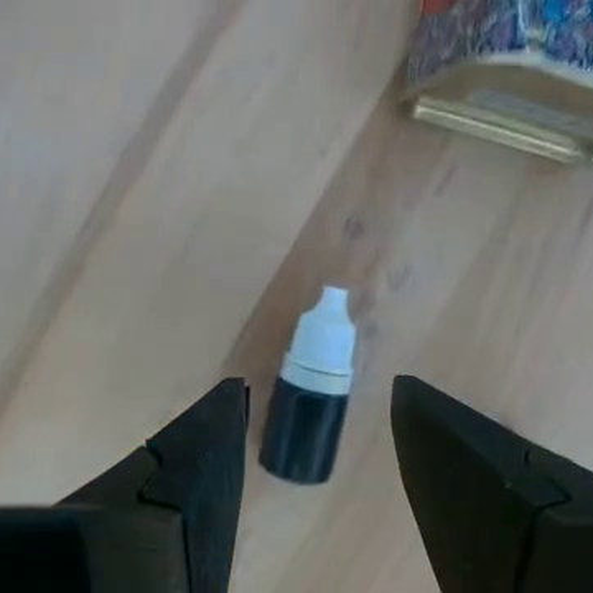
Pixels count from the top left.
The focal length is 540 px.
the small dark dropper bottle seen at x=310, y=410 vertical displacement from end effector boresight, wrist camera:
down by 13 millimetres
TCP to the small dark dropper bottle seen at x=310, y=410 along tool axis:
15 millimetres
